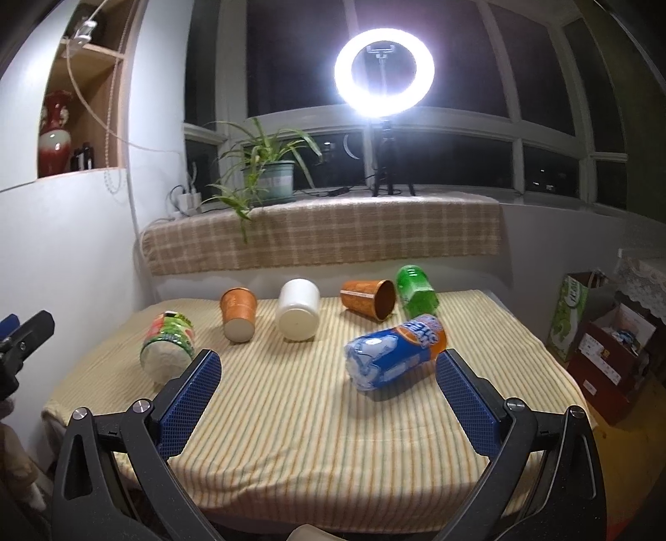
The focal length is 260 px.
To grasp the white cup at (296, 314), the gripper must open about 63 mm.
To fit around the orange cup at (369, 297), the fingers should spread 60 mm.
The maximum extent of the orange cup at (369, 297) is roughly 97 mm.
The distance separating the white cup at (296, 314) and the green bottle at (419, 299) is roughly 202 mm.
